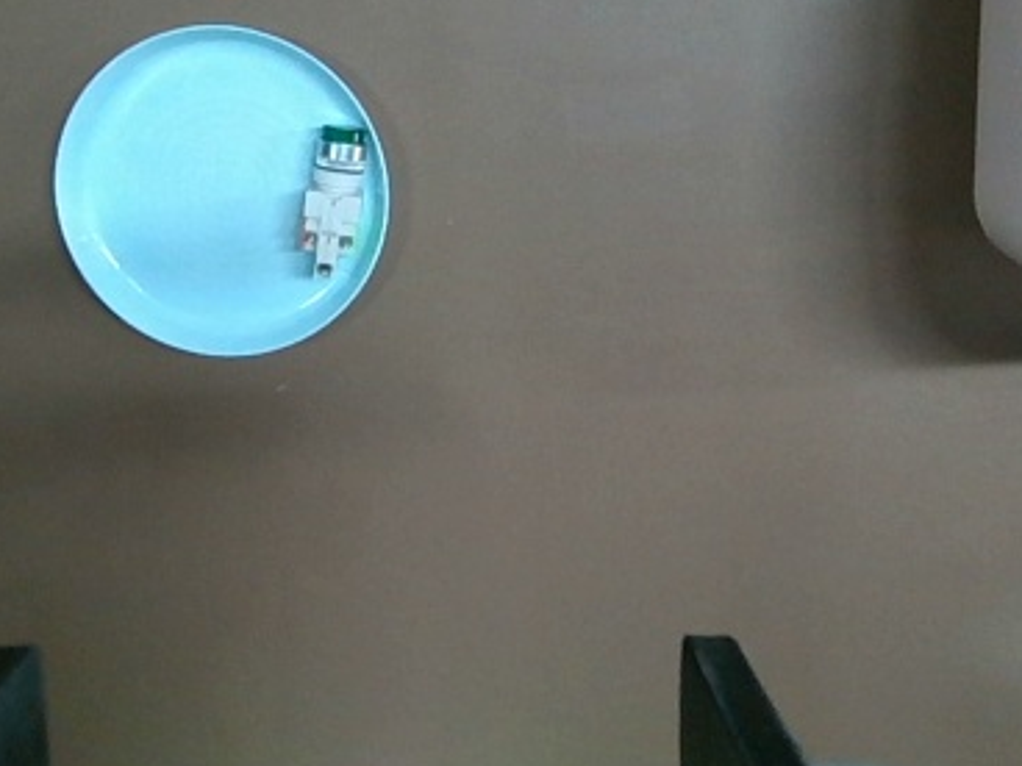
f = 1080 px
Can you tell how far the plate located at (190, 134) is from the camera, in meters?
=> 0.599 meters
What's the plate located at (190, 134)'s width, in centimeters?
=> 18.5 centimeters
